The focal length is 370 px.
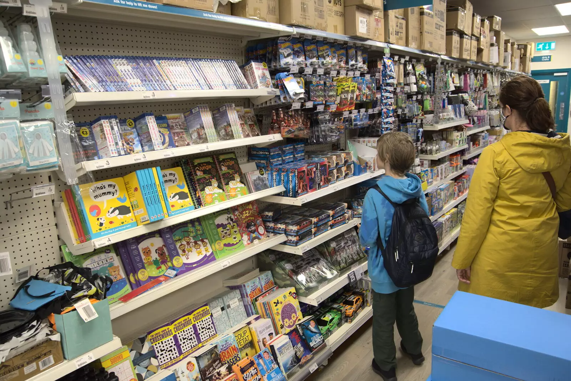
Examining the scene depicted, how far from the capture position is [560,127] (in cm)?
1212

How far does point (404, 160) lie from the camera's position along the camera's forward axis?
2.39 metres

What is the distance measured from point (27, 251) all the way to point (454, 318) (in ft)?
5.94

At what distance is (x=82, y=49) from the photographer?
75.1 inches

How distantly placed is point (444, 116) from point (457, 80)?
0.76 m

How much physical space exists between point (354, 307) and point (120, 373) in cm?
201

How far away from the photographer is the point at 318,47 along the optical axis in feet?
9.52

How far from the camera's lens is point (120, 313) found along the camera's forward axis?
180 centimetres

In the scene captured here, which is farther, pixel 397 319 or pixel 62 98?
pixel 397 319

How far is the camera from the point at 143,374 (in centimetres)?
196

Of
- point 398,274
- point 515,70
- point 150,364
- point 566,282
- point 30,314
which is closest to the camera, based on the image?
point 30,314

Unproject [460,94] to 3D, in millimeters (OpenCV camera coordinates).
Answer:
(2566, -1415, 5496)

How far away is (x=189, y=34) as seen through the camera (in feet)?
7.82

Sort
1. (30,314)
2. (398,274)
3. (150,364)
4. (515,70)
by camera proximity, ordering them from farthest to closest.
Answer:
(515,70) → (398,274) → (150,364) → (30,314)

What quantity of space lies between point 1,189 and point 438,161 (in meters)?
5.07

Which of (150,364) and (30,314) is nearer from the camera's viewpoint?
(30,314)

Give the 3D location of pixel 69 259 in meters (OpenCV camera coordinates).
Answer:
(-1.05, 0.34, 1.81)

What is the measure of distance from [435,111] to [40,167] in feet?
14.7

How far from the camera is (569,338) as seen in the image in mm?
942

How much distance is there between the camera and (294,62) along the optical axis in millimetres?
2621

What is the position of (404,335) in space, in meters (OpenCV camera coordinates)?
(0.89, 1.09, 2.82)

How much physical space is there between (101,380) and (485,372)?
1517 mm

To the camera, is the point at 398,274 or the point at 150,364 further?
the point at 398,274
